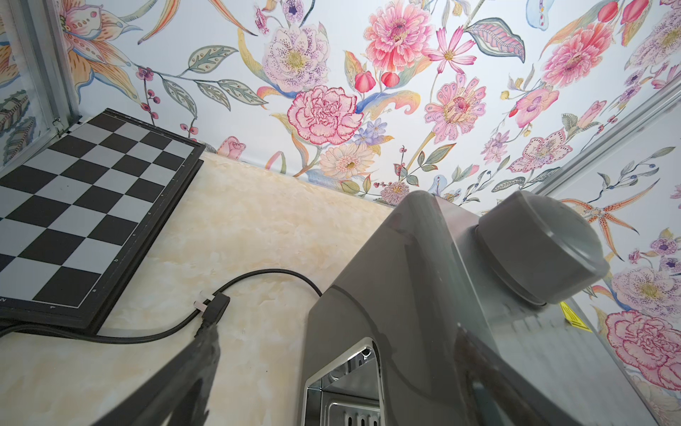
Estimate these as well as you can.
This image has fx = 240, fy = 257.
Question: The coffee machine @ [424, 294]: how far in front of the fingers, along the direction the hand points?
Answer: Around 4.5 cm to go.

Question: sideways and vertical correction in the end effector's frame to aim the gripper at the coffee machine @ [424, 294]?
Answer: It's 5.3 cm to the right and 2.2 cm down.

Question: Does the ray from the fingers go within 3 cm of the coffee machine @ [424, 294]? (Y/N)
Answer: N

